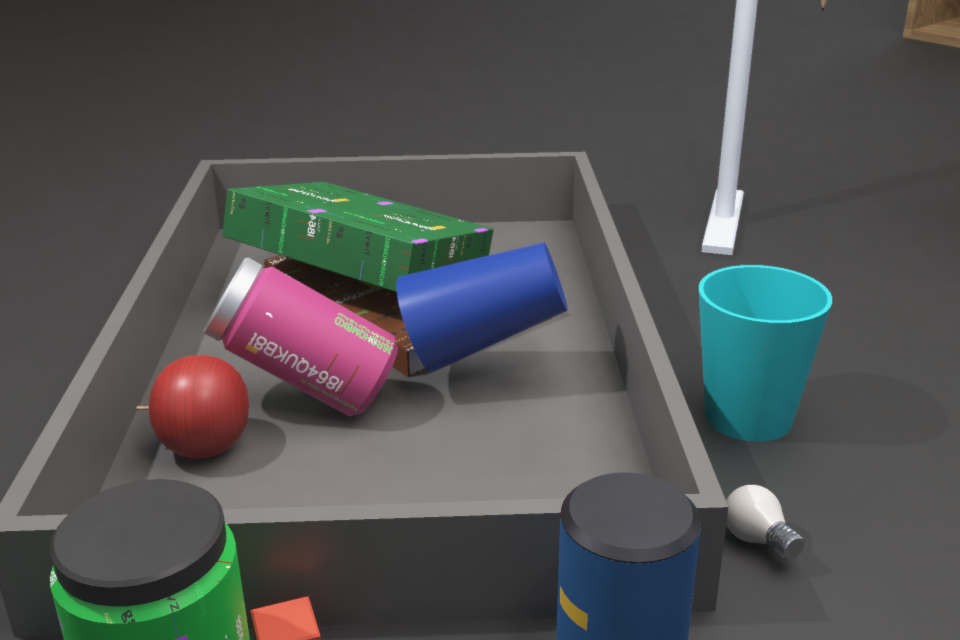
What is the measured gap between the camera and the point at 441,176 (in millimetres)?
1097

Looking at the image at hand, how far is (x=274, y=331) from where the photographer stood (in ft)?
2.412

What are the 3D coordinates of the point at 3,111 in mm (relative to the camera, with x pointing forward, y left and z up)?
(1518, 687, 301)

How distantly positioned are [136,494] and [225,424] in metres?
0.193

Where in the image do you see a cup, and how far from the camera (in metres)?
[478,303], 0.765 metres

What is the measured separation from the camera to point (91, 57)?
179.9cm

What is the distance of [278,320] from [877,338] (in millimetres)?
505

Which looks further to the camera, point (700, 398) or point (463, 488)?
point (700, 398)

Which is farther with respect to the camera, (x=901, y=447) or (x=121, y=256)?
(x=121, y=256)

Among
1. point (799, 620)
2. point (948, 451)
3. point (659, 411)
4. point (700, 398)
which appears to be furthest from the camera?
point (700, 398)

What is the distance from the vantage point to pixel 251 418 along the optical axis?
0.788m

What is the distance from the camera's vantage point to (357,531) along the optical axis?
57.1cm

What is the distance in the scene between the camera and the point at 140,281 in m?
0.834

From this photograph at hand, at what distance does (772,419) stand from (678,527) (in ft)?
0.952

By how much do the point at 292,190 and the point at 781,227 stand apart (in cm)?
51.4

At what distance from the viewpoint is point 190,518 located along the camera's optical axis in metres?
0.503

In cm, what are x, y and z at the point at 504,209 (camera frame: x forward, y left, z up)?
(111.7, -2.6, 11.7)

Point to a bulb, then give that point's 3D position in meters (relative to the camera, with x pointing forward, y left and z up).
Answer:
[761, 521], at (0.640, -0.171, -0.122)

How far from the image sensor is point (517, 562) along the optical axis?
0.585 metres
